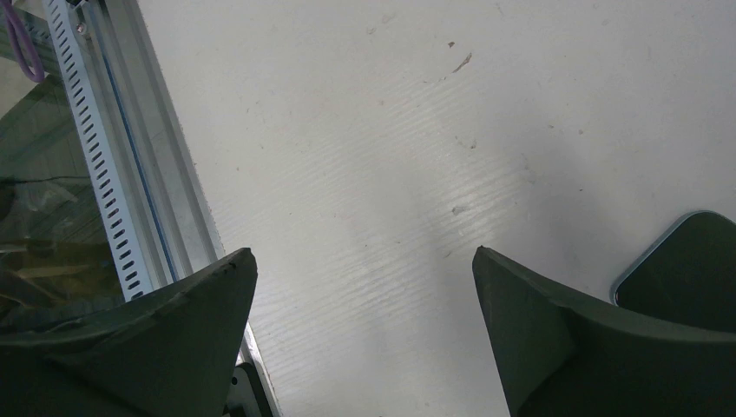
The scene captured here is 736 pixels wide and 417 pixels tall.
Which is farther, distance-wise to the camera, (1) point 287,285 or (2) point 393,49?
(1) point 287,285

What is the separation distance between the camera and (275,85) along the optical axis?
306mm

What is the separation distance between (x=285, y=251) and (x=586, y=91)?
23.6cm

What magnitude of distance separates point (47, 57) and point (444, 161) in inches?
19.30

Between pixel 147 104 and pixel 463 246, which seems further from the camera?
pixel 147 104

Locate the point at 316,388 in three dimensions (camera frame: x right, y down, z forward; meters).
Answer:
(-0.040, 0.135, 0.285)

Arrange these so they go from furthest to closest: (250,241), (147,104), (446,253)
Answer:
(147,104), (250,241), (446,253)

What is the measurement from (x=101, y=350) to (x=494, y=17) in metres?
0.274

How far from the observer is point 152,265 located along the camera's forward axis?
1.138ft

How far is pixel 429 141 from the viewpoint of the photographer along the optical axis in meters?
0.261

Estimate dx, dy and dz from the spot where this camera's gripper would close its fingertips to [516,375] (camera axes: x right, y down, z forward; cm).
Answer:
(4.4, 3.0, -4.1)

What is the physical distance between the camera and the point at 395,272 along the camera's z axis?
26.6cm

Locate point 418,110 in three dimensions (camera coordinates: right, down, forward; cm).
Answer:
(3.5, -7.1, 26.4)

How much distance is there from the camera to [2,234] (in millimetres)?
1376

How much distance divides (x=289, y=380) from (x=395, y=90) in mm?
236

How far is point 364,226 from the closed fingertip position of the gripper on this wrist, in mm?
126

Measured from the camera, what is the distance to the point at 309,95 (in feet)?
0.966

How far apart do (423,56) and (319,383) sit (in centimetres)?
25.3

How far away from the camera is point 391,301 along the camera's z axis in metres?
0.267

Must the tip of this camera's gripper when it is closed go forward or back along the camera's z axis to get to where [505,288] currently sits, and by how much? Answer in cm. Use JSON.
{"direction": "back", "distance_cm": 3.3}

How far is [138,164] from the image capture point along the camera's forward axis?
359mm

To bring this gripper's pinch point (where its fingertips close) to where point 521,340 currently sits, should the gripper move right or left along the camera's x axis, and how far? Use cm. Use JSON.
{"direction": "right", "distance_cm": 4.4}

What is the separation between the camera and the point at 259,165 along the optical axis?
1.014ft

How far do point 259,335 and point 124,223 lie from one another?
0.601 feet

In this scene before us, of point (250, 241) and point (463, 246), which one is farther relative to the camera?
point (250, 241)

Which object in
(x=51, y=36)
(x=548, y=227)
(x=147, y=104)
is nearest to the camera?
(x=548, y=227)

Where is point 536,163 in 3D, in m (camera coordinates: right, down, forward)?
(0.107, -0.031, 0.237)
